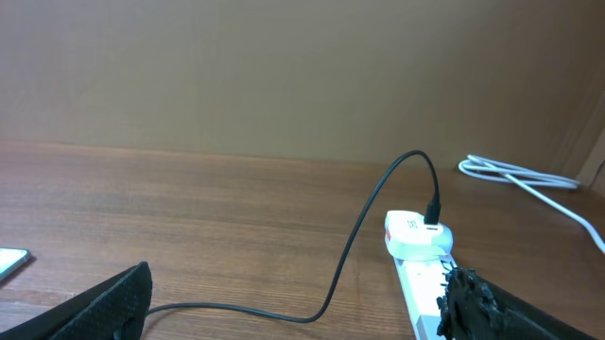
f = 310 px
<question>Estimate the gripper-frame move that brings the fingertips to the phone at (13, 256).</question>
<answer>left 31.6 centimetres, down 15.5 centimetres and forward 19.0 centimetres</answer>
